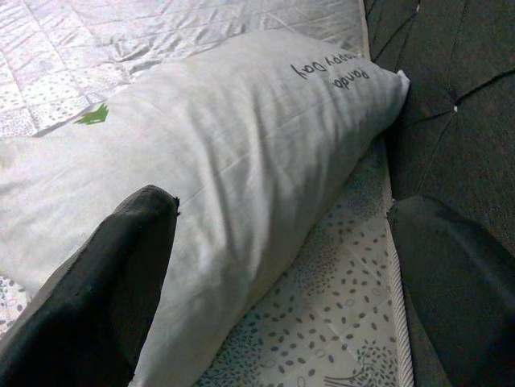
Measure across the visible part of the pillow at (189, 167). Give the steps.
Real span ≈ 28.3 cm
Endpoints: (107, 100), (296, 253)
Span in the image = √((296 - 107)² + (253 - 100)²) = 243 px
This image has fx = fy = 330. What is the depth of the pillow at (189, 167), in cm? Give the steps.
Distance = focal length · real span / span in the image = 330 · 28.3 / 243 = 38.4 cm
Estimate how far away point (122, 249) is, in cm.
6.6
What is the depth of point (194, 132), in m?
0.341
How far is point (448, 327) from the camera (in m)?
0.075
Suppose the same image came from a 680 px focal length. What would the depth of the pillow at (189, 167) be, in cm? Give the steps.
Distance = focal length · real span / span in the image = 680 · 28.3 / 243 = 79.2 cm
